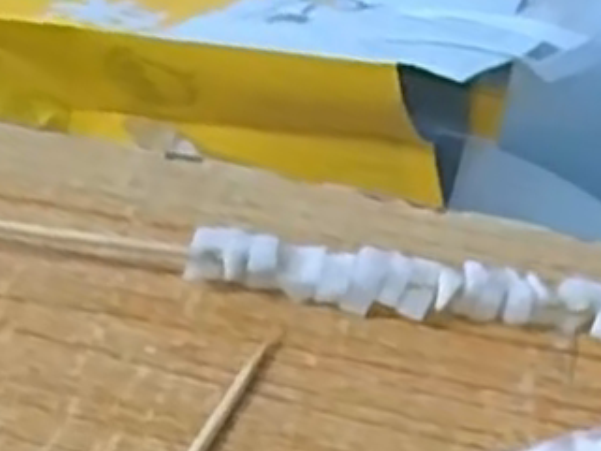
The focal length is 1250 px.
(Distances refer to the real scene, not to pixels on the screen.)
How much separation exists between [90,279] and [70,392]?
48 mm

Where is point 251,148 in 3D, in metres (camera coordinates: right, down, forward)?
(-0.031, -0.049, 0.803)

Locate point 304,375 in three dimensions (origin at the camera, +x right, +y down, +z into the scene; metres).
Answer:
(0.001, 0.045, 0.379)

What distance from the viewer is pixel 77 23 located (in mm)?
784

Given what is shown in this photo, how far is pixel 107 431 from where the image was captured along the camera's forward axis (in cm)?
36.0

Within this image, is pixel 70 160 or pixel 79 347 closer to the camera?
pixel 79 347

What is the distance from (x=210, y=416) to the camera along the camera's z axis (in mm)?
364

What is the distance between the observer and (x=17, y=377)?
37.3 centimetres

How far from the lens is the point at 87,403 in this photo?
36.7cm

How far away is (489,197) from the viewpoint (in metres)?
1.065

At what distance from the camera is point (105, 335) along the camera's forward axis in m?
0.388

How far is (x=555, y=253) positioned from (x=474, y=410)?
0.269 feet

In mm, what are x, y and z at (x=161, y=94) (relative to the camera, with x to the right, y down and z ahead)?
(-86, -82, 777)

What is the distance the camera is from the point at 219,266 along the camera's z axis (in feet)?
1.285

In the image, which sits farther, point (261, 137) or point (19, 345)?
point (261, 137)

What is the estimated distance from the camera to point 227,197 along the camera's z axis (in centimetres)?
44.0

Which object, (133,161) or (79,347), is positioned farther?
(133,161)

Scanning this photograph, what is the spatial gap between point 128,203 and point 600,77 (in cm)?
78.7

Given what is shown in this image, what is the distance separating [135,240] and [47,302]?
40 millimetres

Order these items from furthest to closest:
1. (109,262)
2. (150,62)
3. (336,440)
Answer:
(150,62)
(109,262)
(336,440)

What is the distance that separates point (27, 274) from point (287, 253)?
0.086 m

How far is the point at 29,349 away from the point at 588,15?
0.841 metres

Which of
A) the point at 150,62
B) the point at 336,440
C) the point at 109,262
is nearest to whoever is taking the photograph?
the point at 336,440
